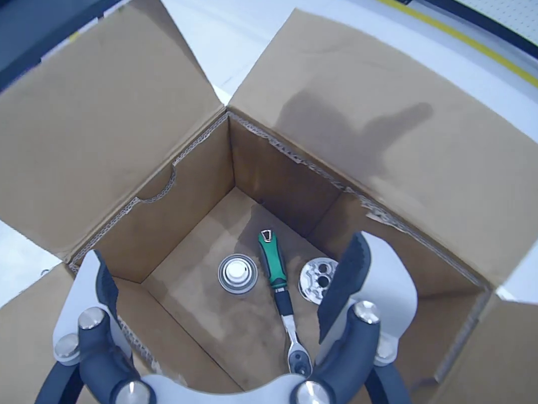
the can observed depth:
0.325 meters.
which farther the plain brown cardboard box vs the metal disc:
The metal disc.
the can grip opening:
0.056 meters.
straight-line distance the metal disc at x=309, y=286 to the wrench at x=279, y=286:
0.047 meters.
